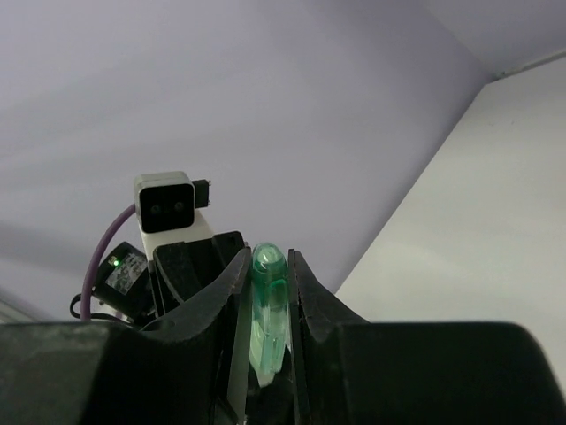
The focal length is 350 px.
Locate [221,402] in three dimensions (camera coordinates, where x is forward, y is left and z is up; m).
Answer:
(0.056, 0.010, -0.030)

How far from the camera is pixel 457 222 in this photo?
550 mm

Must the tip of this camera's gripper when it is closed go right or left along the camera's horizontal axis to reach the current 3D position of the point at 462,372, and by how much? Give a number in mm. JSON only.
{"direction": "right", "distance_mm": 21}

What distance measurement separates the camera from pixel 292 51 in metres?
0.722

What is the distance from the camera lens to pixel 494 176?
54.2 cm

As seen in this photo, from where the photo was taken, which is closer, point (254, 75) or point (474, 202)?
point (474, 202)

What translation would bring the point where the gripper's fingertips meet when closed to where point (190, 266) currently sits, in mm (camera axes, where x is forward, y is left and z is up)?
(86, 58, -16)

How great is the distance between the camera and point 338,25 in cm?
72.6

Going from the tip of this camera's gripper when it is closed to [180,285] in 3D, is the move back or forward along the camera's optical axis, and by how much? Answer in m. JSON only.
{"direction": "forward", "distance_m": 0.073}

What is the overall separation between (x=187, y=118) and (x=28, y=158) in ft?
0.987

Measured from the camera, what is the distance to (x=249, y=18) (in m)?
0.701

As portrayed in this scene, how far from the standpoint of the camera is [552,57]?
631mm

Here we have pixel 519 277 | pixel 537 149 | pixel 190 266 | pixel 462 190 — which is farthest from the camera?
pixel 462 190

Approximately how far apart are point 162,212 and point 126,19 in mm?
558

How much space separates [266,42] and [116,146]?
364mm

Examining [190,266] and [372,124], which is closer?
[190,266]

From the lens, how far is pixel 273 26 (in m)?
0.710

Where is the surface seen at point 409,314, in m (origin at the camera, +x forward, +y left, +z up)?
(0.513, -0.185, -0.147)

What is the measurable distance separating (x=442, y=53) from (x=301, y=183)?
42.6 centimetres

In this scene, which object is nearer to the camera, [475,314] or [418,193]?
[475,314]

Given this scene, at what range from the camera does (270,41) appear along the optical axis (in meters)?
0.713

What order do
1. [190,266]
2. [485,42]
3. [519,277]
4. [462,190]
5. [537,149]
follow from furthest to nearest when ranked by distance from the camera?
[485,42] > [462,190] > [537,149] > [519,277] > [190,266]

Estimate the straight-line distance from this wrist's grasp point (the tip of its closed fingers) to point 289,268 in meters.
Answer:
0.028

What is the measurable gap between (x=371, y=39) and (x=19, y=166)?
744 millimetres

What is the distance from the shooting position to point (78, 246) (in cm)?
69.2

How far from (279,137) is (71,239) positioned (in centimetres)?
46.6

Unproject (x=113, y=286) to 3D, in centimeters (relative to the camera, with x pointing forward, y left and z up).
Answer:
(29.6, 14.6, -6.1)
